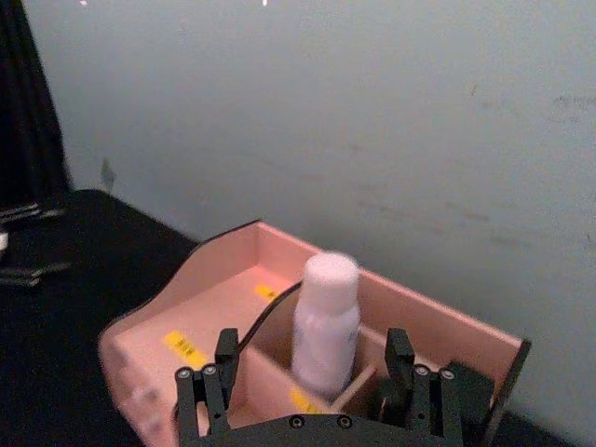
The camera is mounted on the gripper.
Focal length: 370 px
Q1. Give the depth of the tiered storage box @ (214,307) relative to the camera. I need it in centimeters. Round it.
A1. The depth is 36 cm.

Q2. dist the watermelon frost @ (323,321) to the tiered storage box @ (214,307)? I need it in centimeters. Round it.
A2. I get 16 cm.

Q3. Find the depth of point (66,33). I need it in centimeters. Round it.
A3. 71 cm or so.

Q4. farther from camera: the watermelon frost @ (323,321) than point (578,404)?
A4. No

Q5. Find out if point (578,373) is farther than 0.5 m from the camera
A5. No

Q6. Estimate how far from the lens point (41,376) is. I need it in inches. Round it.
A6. Point (41,376) sits about 15 in away.

